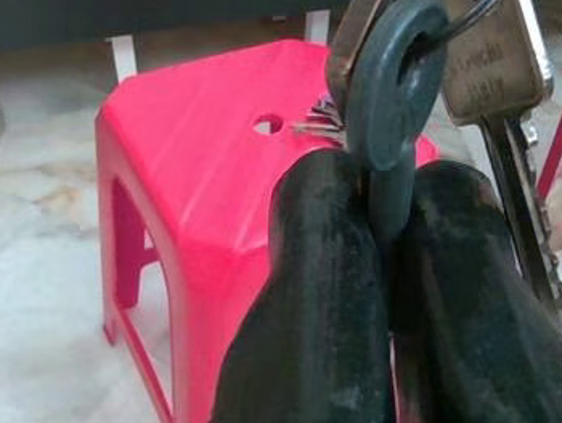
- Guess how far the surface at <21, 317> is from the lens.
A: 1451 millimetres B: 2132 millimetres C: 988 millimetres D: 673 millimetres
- C
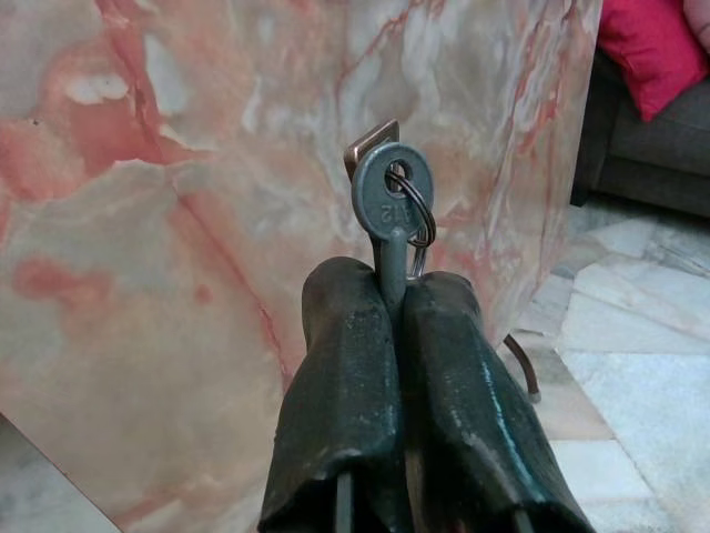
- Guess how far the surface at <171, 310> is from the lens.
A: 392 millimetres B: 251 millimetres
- B
